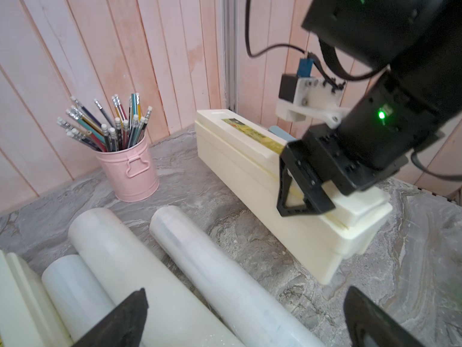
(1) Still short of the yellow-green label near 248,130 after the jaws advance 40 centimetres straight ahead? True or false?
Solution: False.
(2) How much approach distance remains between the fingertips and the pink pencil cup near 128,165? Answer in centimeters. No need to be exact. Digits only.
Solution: 27
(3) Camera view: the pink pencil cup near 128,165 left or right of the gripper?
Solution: left
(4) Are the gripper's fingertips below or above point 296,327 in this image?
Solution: Above.
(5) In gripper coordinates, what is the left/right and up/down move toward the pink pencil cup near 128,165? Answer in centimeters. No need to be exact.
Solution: left by 21, down by 5
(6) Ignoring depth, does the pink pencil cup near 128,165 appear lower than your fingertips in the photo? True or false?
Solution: False.
